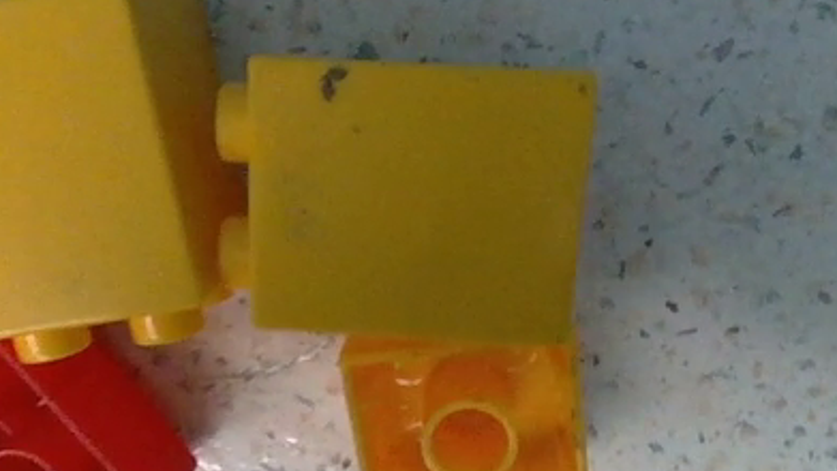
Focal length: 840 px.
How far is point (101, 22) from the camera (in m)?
0.091
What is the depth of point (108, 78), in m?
0.093
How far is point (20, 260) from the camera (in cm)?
10.0
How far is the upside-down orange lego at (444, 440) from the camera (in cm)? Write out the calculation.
Physical size ≈ 3.1 cm
Opposite edges: (359, 449), (583, 427)
Size in the image = √((583 − 359)² + (449 − 427)²) = 225 px
Depth = focal length × physical size ÷ size in the image = 840 × 3.1 ÷ 225 = 11.6 cm
